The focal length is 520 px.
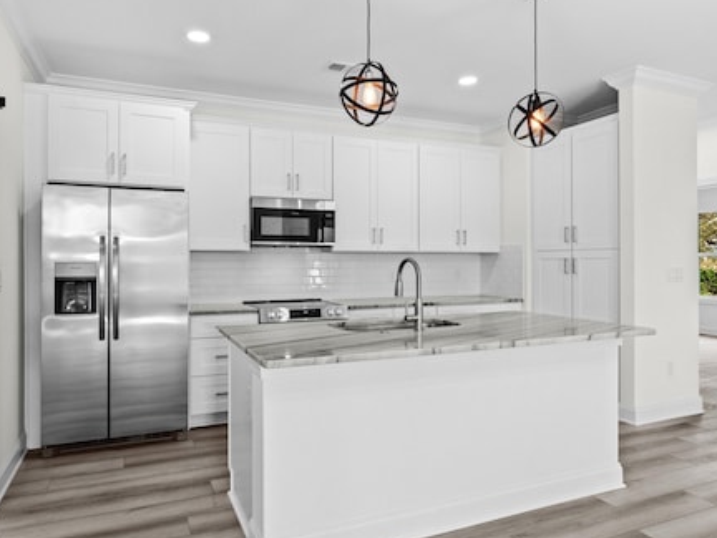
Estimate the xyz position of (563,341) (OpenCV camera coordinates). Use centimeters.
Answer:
(96, 34, 254)

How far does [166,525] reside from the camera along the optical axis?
8.11 feet

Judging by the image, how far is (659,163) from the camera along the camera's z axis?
4306mm

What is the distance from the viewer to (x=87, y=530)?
2406mm

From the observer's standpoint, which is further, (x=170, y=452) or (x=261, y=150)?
(x=261, y=150)

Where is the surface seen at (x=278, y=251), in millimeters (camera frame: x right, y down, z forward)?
(-756, -162, 4819)

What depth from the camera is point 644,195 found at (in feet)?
13.9

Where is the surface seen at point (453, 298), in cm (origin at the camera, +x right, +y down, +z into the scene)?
(98, 30, 551)

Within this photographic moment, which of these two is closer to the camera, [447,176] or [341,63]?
[341,63]

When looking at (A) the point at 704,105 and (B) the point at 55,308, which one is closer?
(B) the point at 55,308

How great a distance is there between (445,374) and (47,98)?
3.21 meters

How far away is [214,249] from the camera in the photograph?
4293 millimetres

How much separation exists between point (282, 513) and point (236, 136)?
124 inches

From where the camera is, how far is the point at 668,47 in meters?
3.71

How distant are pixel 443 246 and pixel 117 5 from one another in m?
3.52

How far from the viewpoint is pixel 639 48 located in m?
3.74

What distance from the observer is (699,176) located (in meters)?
5.73

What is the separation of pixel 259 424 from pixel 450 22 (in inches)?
104

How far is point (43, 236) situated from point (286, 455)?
2.29 meters

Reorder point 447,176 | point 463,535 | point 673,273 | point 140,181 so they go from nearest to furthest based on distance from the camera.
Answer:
point 463,535 < point 140,181 < point 673,273 < point 447,176

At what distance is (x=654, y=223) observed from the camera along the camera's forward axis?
14.1 ft

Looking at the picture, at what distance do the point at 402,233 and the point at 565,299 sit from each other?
5.21ft

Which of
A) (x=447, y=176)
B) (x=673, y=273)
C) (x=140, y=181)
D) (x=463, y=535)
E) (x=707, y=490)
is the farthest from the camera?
(x=447, y=176)
